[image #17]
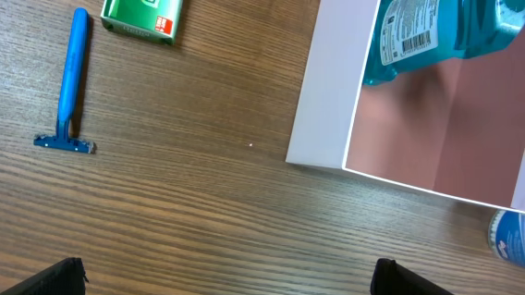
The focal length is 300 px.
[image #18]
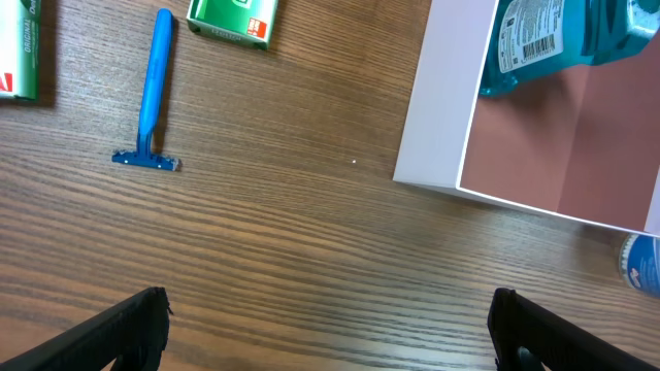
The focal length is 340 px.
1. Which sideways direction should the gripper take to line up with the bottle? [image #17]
right
